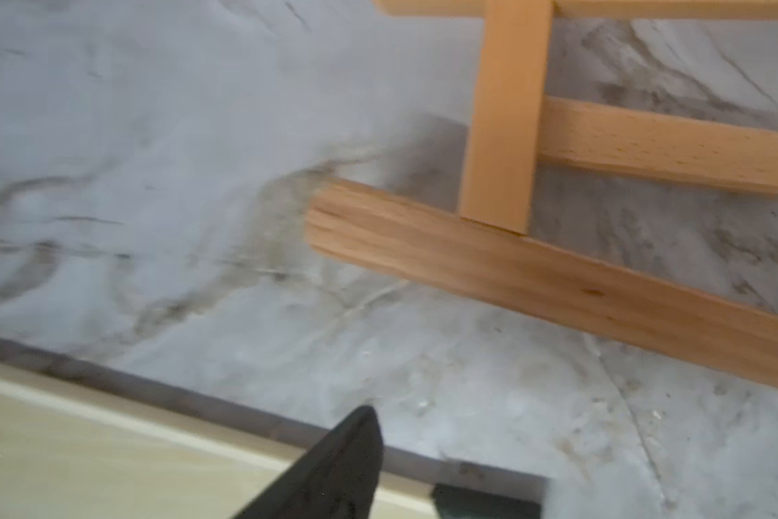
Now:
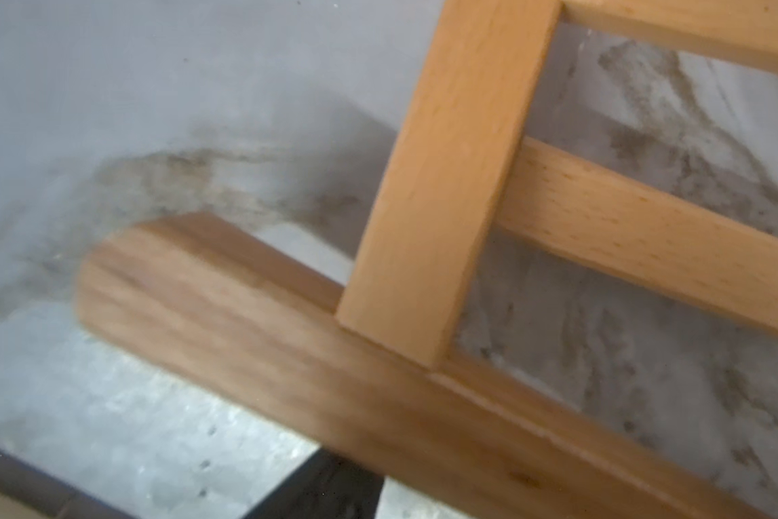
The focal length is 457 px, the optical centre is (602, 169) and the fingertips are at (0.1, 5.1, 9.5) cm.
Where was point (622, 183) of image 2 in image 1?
[613, 110]
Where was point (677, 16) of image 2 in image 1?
out of view
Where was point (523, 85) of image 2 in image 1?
[542, 52]
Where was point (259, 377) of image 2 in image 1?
[418, 258]
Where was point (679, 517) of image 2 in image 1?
[696, 299]
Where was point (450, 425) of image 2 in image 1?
[539, 266]
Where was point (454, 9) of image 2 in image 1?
[492, 19]
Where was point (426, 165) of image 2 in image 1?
[494, 112]
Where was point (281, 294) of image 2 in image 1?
[423, 207]
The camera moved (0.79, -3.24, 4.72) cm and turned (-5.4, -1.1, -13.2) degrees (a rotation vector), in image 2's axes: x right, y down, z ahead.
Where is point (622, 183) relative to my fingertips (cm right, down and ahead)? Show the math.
In image 1: (613, 110)
Lens distortion: small
With the camera's turn undone = (613, 110) rotated by (5.4, 1.1, 13.2) degrees = (640, 71)
Parallax in y = 71 - 183 = -112 px
Pixels from centre = 71 - 169 = -98 px
Depth = (focal length * move down - pixels from centre * move ahead) / parallax = (457 * (-3.24) - (-98) * 4.72) / (-112) = (-1480.68 - (-462.56)) / (-112) = -1018.12 / (-112) = 9.1 cm
Right of the camera = (x - centre x) * depth / focal length = (622 - 602) * 9.1 / 457 = 0.4 cm
Down from the camera = (y - centre y) * depth / focal length = (183 - 169) * 9.1 / 457 = 0.3 cm
Offset = (right, down, depth) - fingertips = (0.4, 0.3, 9.1) - (0.1, 5.1, 9.5) = (0.3, -4.8, -0.4) cm
Between the fingers? no
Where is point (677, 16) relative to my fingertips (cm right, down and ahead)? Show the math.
In image 1: out of view, so can't triangulate
Estimated depth ≈ 8.5 cm
Right of the camera = (x - centre x) * depth / focal length = (677 - 602) * 8.5 / 457 = 1.4 cm
Down from the camera = (y - centre y) * depth / focal length = (16 - 169) * 8.5 / 457 = -2.8 cm
Offset = (right, down, depth) - fingertips = (1.4, -2.8, 8.5) - (0.1, 5.1, 9.5) = (1.3, -7.9, -1.0) cm
Between the fingers? no
